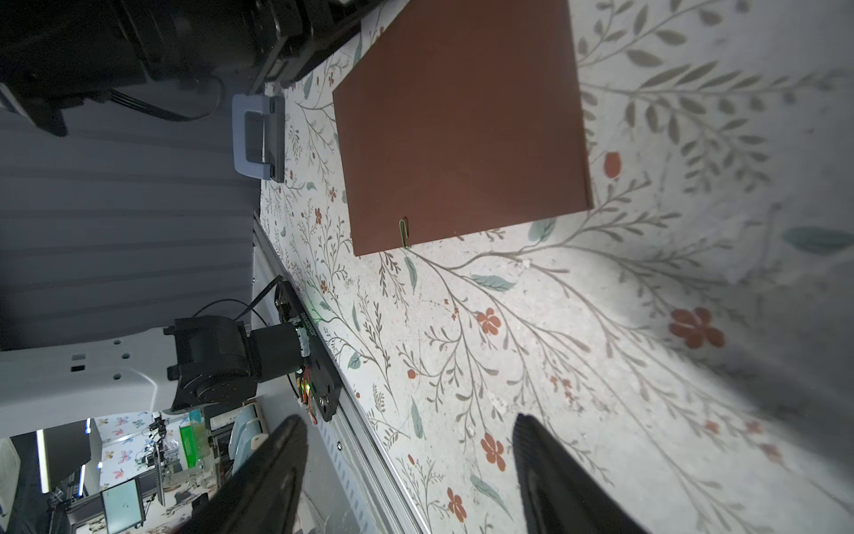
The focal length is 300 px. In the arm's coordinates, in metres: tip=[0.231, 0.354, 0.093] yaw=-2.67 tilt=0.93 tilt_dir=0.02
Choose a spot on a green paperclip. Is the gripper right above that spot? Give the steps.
Green paperclip: at (404, 223)
Where the gripper would land: (545, 361)
Offset right in the picture ≈ -0.109 m
Offset up in the picture ≈ 0.063 m
Picture right, in the arm's axes = (cos(yaw), sin(yaw)) = (cos(-2.67), sin(-2.67)) = (-0.891, -0.454)
Picture up, in the arm's axes = (-sin(yaw), cos(yaw)) = (0.454, -0.891)
Move = offset right · picture right + offset up · picture up = -0.109 · (-0.891, -0.454) + 0.063 · (0.454, -0.891) = (0.126, -0.007) m
Goal = tip + move = (0.231, 0.354) + (0.126, -0.007) = (0.357, 0.347) m
Length of the move = √(0.126² + (-0.007)²) = 0.126 m
Lined up (within 0.02 m)? 0.126 ≥ 0.02, so no
